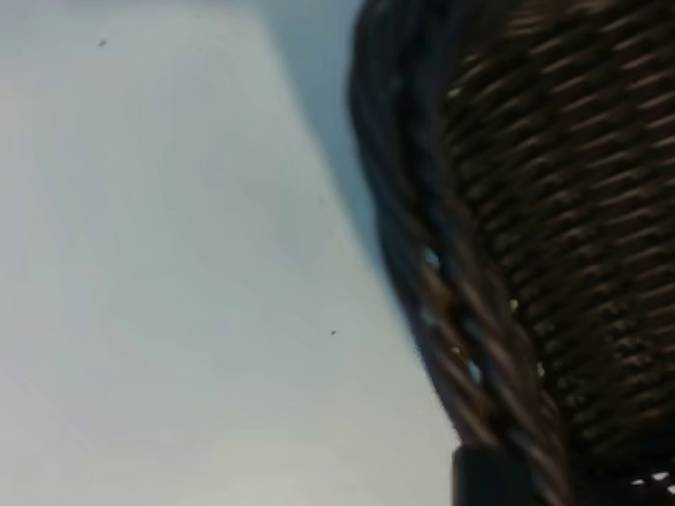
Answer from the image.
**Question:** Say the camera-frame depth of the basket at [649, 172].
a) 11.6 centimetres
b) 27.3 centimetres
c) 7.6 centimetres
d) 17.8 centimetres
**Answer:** b

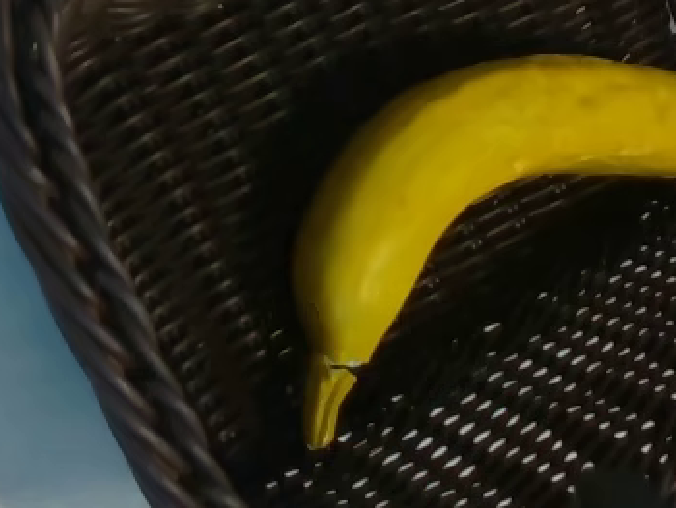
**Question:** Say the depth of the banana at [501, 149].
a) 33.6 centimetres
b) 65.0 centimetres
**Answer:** a

